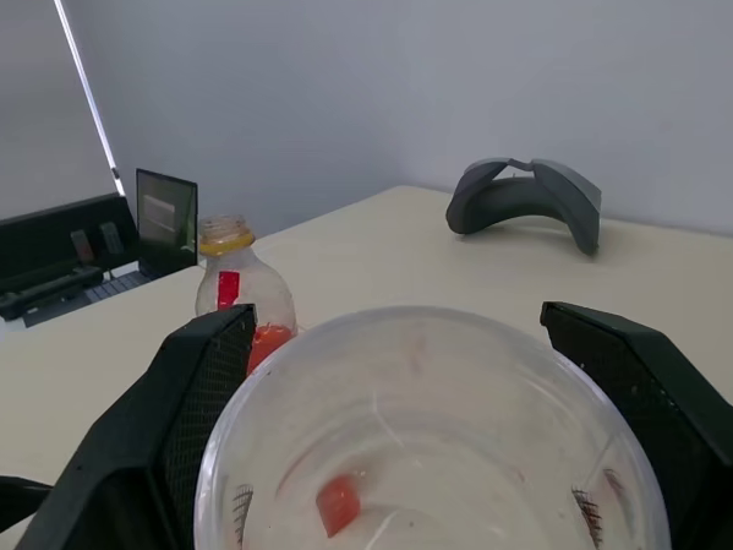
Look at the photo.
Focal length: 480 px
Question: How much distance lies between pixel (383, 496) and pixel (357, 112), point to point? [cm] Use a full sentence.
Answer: The segment joining pixel (383, 496) and pixel (357, 112) has a length of 82.2 cm.

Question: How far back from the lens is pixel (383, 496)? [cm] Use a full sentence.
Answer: Pixel (383, 496) appears at a camera distance of 9.6 cm.

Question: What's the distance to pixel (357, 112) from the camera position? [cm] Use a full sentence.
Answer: Pixel (357, 112) lies at roughly 84.8 cm from the camera.

